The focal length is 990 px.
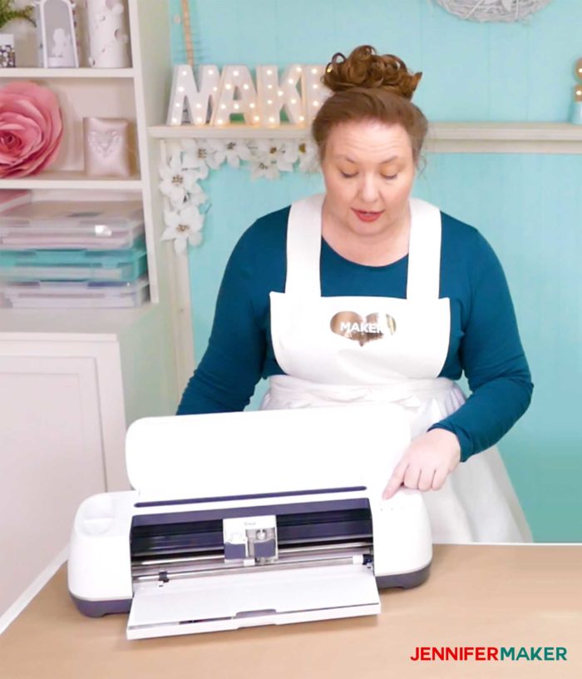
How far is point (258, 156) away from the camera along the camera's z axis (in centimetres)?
249

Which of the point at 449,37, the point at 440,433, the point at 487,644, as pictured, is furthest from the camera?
the point at 449,37

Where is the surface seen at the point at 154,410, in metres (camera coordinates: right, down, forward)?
(-0.34, 0.18, 2.50)

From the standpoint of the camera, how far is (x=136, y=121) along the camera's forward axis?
2457 millimetres

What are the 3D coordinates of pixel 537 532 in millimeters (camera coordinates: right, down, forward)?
(675, 527, 2721)

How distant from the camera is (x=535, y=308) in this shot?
100 inches

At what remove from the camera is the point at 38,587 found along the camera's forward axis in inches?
51.6

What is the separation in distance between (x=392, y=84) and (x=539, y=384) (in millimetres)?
1183

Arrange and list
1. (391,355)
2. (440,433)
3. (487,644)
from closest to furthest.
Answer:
(487,644) < (440,433) < (391,355)

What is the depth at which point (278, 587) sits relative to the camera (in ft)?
3.99

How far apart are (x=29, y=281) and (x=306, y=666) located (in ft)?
5.15

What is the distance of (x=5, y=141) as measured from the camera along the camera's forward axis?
94.7 inches

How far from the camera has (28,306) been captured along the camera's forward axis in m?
2.45

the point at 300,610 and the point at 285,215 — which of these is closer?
the point at 300,610

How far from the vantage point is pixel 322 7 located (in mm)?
2402

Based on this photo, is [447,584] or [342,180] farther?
[342,180]

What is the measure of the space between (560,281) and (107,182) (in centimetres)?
116

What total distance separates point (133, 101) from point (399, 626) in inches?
68.3

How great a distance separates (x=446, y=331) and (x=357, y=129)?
392 mm

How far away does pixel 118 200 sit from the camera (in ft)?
8.57

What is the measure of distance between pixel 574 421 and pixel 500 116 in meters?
0.82

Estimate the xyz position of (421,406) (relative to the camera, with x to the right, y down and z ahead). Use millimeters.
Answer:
(234, 120, 1779)

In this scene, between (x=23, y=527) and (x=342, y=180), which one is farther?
(x=23, y=527)
